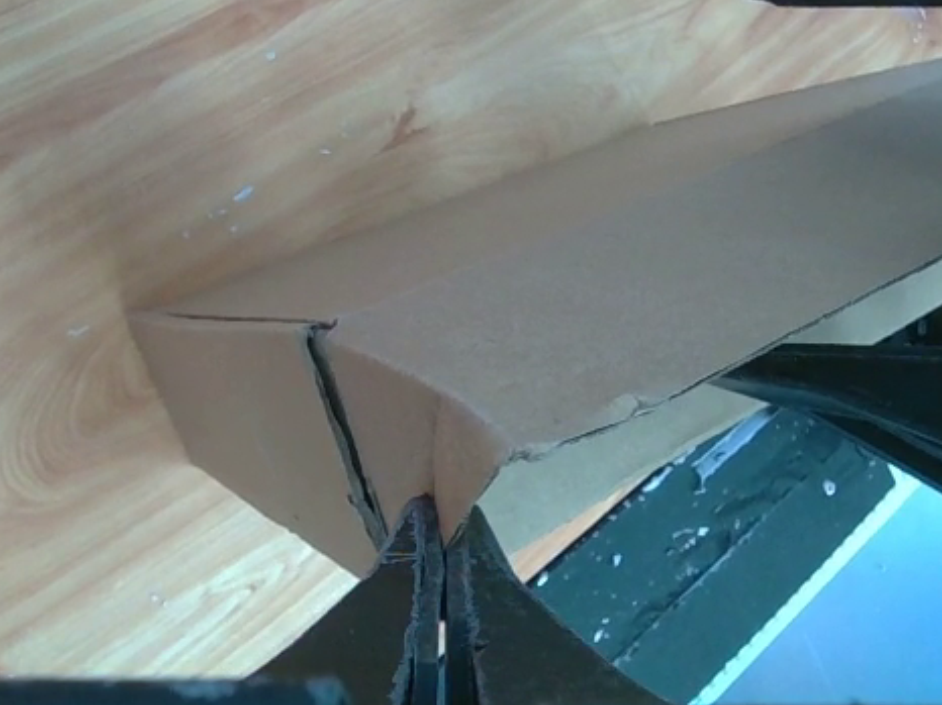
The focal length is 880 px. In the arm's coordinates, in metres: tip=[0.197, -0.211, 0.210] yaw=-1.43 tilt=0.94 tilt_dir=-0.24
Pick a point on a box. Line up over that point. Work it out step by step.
Box: at (469, 358)
Where the gripper would land: (380, 493)
Error right in the picture ≈ -0.002 m
Error up in the picture ≈ 0.027 m
Picture right, in the arm's axes = (cos(yaw), sin(yaw)) = (cos(-1.43), sin(-1.43)) = (0.140, -0.990)
Picture up, in the arm's axes = (-sin(yaw), cos(yaw)) = (0.990, 0.140)
Move = error right × picture right + error up × picture up = -0.002 × (0.140, -0.990) + 0.027 × (0.990, 0.140) = (0.026, 0.006) m
Target = tip + move = (0.197, -0.211) + (0.026, 0.006) = (0.223, -0.205) m
Distance to move = √(0.026² + 0.006²) = 0.027 m
Lined up to begin with (within 0.02 m)? 0.027 ≥ 0.02, so no
